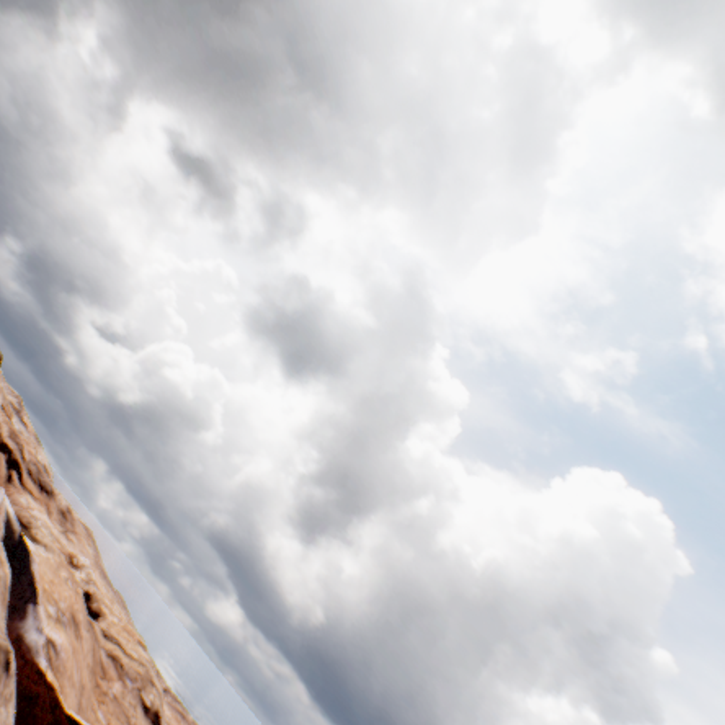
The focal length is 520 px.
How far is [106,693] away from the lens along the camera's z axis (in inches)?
1370

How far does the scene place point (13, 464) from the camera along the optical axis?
49984 millimetres

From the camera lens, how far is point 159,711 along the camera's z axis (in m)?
39.3

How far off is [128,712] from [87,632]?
20.7ft

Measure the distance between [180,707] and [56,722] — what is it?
40662mm

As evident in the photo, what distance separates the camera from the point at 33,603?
2833cm

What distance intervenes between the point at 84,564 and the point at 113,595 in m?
15.2

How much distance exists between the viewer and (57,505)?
55944 mm

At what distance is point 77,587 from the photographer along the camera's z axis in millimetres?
33931

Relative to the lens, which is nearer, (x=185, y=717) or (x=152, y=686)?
(x=152, y=686)

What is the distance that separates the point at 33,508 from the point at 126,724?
22165mm

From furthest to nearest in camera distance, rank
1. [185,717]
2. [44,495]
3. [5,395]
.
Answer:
[5,395] → [185,717] → [44,495]

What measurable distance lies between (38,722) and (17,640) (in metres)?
3.59

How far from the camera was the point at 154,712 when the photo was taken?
3862 centimetres

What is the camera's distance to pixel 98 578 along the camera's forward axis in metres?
56.1

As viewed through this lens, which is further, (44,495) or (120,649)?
(44,495)

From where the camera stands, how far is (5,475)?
48.9 meters

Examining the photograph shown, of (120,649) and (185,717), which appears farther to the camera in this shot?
(185,717)

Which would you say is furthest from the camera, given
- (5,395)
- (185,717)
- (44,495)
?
(5,395)

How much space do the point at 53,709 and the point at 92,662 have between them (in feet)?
29.1

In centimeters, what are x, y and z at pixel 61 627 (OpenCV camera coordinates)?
(-1540, 1340, 2959)

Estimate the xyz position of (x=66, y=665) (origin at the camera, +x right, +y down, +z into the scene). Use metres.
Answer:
(-14.64, 14.83, 28.79)

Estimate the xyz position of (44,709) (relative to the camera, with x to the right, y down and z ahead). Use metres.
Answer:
(-13.93, 15.11, 25.79)
